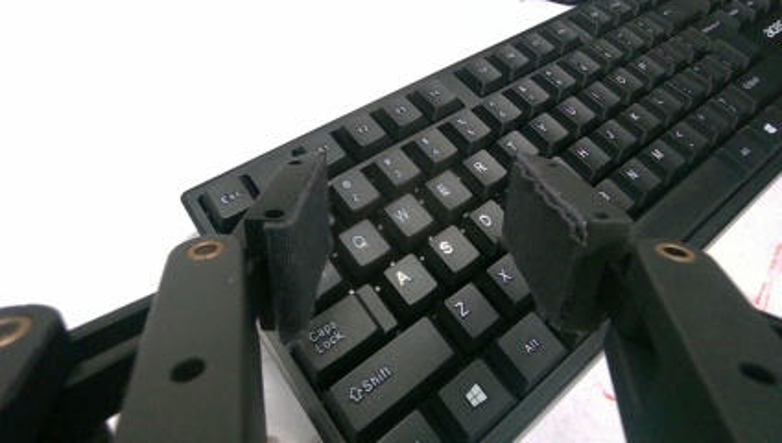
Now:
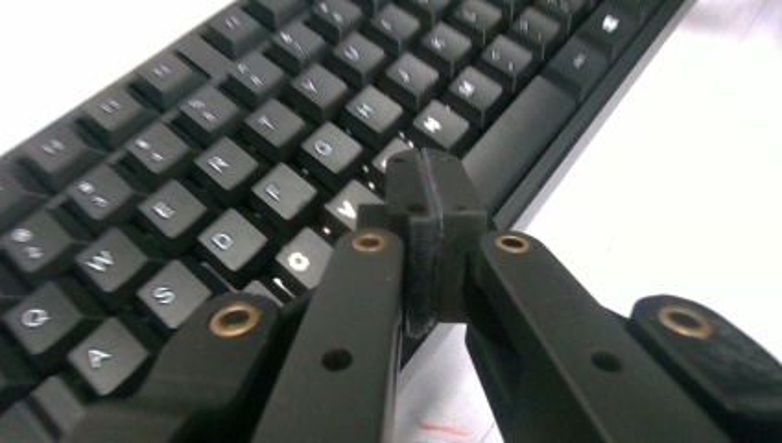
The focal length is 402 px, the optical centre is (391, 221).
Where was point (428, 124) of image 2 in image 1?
[630, 173]
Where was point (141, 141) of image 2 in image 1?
[423, 137]
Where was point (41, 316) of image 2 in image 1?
[363, 240]
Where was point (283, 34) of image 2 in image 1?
[519, 85]
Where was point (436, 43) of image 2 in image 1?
[633, 116]
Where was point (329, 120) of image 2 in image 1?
[552, 154]
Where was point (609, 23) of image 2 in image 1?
[769, 128]
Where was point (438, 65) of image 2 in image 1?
[634, 132]
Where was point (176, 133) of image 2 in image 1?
[447, 138]
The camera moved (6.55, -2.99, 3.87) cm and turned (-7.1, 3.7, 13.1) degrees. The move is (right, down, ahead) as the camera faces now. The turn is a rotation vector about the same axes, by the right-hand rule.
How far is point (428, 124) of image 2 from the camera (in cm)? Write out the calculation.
Match in image 1: (630, 173)
Lens distortion: small
With the camera's turn undone = (630, 173) rotated by (7.1, -3.7, -13.1) degrees = (581, 74)
Disparity in x = 581 - 428 = 153 px
Pixels from centre = 581 - 391 = 190 px
Depth = (focal length * move right - pixels from centre * move ahead) / disparity = (402 * 6.55 - 190 * 3.87) / 153 = (2633.1 - 735.3) / 153 = 1897.8 / 153 = 12.4 cm
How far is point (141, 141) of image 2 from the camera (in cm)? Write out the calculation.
Match in image 1: (423, 137)
Lens distortion: small
With the camera's turn undone = (423, 137) rotated by (7.1, -3.7, -13.1) degrees = (372, 82)
Disparity in x = 372 - 141 = 231 px
Pixels from centre = 372 - 391 = -19 px
Depth = (focal length * move right - pixels from centre * move ahead) / disparity = (402 * 6.55 - (-19) * 3.87) / 231 = (2633.1 - (-73.53)) / 231 = 2706.63 / 231 = 11.7 cm
